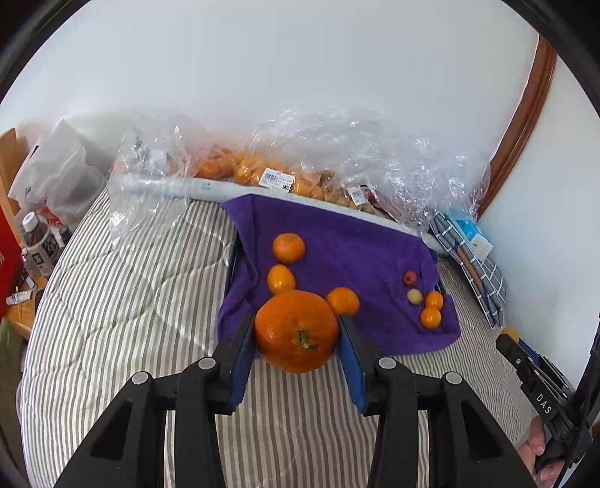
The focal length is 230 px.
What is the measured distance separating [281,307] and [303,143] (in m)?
0.39

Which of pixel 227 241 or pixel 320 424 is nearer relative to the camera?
pixel 320 424

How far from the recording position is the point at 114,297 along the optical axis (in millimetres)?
201

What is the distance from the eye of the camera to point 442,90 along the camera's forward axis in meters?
0.34

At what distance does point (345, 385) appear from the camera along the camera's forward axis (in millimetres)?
219

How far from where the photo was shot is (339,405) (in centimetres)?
20.3

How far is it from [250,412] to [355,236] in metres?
0.30

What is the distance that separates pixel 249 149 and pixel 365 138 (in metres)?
0.23

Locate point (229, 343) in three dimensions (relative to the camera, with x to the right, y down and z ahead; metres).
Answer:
(-0.027, 0.034, 0.087)

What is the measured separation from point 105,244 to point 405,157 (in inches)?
21.24

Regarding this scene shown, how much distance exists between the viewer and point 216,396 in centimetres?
6.2

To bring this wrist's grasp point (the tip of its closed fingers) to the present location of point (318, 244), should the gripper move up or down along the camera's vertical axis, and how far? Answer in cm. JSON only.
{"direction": "up", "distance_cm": 5.8}

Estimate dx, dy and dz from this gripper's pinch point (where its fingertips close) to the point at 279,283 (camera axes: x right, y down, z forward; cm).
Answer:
(-1.7, -1.0, 11.9)

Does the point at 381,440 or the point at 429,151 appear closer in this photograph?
the point at 381,440

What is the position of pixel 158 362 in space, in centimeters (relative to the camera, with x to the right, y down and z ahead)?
(-13.3, 9.8, 18.0)

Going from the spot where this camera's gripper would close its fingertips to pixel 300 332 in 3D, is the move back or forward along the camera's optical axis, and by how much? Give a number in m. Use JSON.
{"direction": "back", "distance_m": 0.034}

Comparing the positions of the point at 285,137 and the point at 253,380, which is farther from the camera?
the point at 285,137

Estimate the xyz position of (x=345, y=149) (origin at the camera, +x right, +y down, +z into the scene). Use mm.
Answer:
(99, -221, 415)

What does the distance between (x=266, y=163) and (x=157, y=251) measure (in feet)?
0.83

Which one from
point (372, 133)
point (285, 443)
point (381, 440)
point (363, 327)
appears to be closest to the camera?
point (381, 440)

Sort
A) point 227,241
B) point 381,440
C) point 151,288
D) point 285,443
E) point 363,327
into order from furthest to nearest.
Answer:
point 227,241, point 363,327, point 151,288, point 285,443, point 381,440

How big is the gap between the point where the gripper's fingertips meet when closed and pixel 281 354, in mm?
36

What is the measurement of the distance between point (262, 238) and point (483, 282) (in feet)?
1.46

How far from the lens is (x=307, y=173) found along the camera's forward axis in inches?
16.01

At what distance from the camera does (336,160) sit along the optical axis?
1.388 ft

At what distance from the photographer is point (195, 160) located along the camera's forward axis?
1.027ft

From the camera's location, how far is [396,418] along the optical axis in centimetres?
4.8
